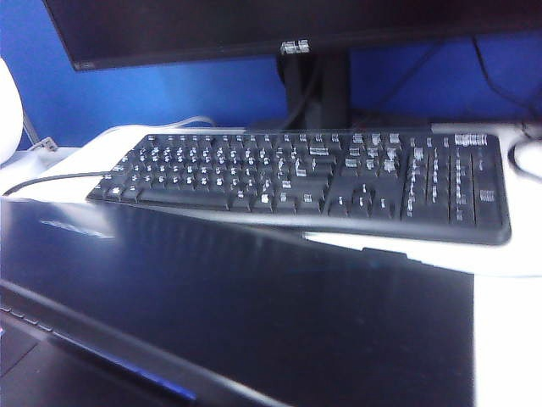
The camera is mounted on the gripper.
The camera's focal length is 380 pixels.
In camera coordinates, the spot at 383,204 has a depth of 35.0 centimetres.
Relative to the camera, the spot at 191,257 sits at a depth of 30.7 centimetres.
In this image, the depth of the spot at 91,66 is roughly 50.0 centimetres.
Measured from the camera, the farther of the spot at 464,103 and the spot at 108,348 is the spot at 464,103.
From the lens, the spot at 530,288 is about 26.9 centimetres away.
Looking through the camera, the spot at 156,273 is about 29.4 centimetres away.
